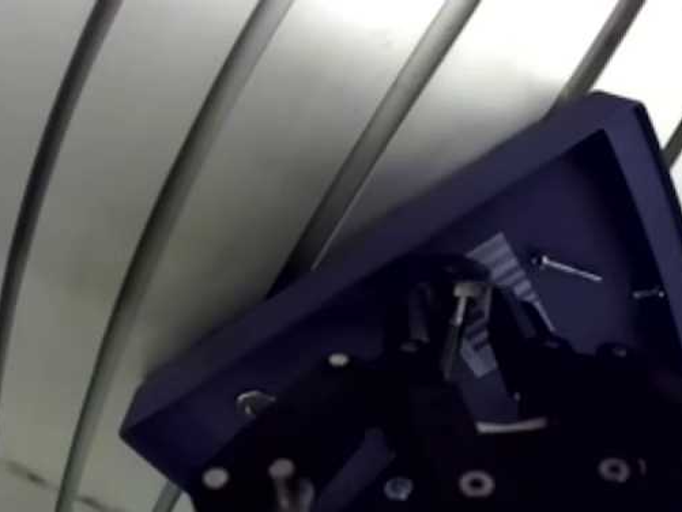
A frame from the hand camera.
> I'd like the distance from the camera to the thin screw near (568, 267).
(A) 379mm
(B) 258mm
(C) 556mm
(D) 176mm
(D)
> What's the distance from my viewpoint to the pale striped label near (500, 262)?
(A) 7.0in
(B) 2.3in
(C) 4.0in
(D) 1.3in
(A)
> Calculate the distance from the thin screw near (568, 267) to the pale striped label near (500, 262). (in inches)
1.0in
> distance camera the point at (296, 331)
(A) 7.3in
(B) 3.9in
(A)
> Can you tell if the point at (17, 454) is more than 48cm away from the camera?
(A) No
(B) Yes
(A)
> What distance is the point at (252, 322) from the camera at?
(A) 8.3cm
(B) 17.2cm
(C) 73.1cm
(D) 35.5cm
(B)
